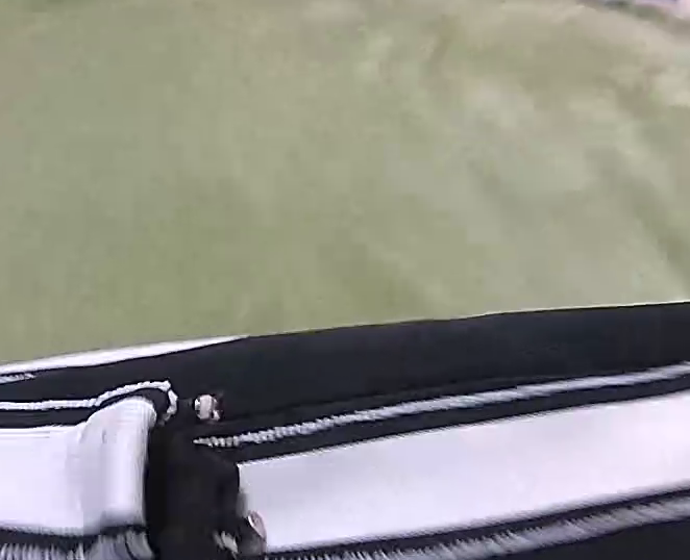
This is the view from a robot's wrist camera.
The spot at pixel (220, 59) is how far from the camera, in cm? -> 48.6
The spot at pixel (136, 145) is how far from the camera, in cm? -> 36.9
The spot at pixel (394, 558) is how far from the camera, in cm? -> 14.9
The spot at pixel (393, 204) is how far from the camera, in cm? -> 32.0
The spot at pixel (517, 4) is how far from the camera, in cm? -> 67.2
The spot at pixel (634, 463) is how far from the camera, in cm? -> 16.5
